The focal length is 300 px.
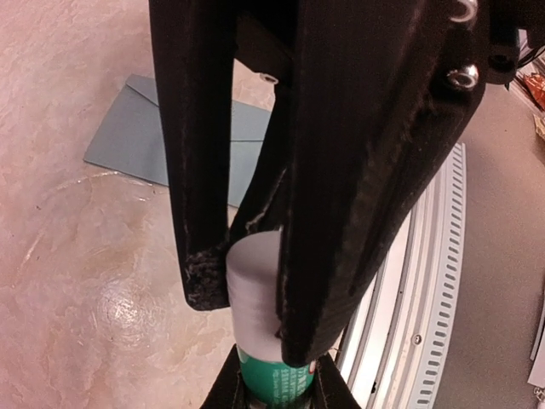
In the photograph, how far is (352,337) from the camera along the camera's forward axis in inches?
9.73

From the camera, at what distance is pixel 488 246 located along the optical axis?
324 mm

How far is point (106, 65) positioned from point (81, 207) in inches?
6.57

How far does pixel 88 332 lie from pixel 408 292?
296mm

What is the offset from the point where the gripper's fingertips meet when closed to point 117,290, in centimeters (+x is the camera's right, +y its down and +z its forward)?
(-12.6, 1.8, 11.9)

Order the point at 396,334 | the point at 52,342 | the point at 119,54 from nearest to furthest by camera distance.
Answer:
the point at 52,342 < the point at 396,334 < the point at 119,54

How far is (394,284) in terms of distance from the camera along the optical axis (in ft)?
0.899

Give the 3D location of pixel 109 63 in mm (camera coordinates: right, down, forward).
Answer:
(-184, -158, 277)

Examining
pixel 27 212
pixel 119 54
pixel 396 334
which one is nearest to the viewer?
pixel 27 212

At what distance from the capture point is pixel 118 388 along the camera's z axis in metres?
0.187

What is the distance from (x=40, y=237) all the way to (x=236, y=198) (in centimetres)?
18.3

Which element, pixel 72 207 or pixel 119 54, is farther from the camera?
pixel 119 54

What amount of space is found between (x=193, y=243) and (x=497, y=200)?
1.498 feet

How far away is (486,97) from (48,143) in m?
0.668

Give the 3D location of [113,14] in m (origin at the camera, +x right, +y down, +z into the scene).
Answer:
(-0.211, -0.251, 0.302)

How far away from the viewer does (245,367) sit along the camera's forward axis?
0.064 metres

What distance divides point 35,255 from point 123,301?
0.093 metres

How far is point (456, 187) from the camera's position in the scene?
338 mm

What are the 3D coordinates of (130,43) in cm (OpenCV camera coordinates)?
(-16.8, -18.9, 29.1)

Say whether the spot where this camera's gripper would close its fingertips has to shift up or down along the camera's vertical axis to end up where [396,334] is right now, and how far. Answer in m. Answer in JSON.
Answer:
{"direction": "down", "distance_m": 0.075}

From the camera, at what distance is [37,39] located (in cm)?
26.3

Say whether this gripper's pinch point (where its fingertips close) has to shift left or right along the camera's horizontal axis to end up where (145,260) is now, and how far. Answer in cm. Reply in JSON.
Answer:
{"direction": "left", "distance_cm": 10.6}

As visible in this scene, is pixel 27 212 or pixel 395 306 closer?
pixel 27 212

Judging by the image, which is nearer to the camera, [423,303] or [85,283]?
[85,283]

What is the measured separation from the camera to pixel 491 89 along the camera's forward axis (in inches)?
18.22

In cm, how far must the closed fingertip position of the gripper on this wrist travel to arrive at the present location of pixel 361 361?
19.1

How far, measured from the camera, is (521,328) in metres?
0.302
